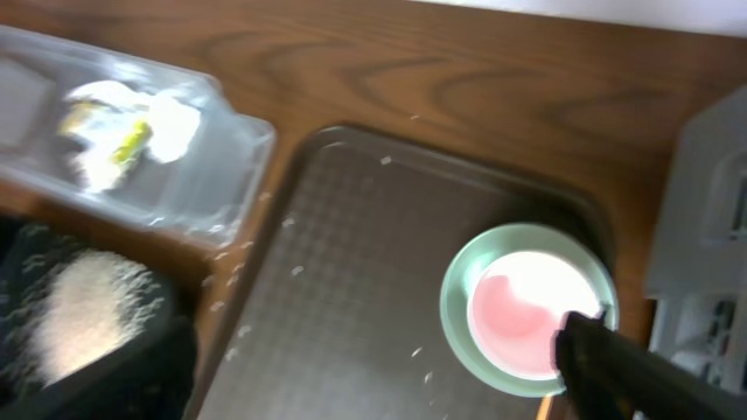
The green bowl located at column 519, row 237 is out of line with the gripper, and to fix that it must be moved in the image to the left.
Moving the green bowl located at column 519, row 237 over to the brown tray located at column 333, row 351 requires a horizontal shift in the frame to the left.
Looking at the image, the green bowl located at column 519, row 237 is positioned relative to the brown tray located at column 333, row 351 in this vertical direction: up.
